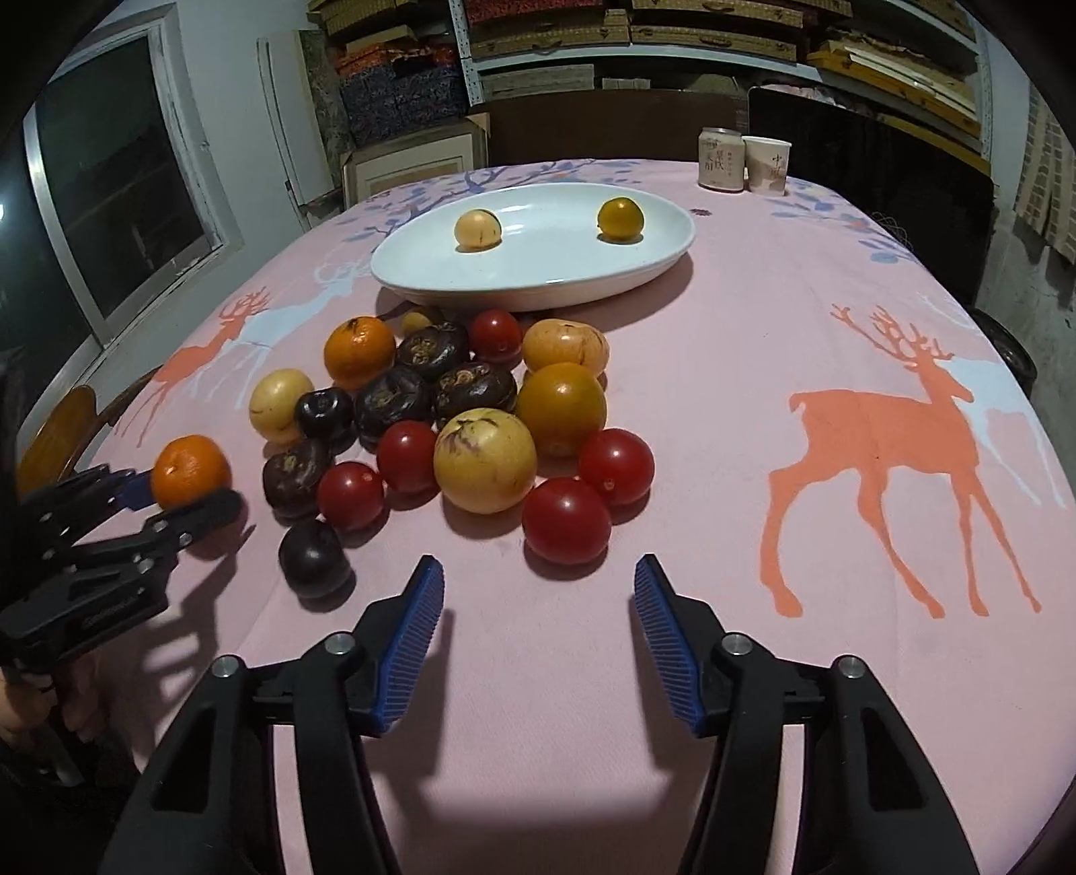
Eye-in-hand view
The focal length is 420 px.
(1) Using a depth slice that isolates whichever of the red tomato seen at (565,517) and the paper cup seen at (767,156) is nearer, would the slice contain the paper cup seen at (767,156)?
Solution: no
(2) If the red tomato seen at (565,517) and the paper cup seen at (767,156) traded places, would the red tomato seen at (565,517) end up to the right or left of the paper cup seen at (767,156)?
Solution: right
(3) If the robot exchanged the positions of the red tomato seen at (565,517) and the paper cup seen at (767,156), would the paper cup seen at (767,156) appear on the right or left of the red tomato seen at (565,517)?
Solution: left
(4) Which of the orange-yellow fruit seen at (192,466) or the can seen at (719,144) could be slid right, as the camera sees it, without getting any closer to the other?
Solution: the can
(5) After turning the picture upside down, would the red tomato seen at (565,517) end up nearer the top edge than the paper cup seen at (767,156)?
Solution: yes
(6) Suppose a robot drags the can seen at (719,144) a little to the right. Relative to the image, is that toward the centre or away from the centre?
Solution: away from the centre
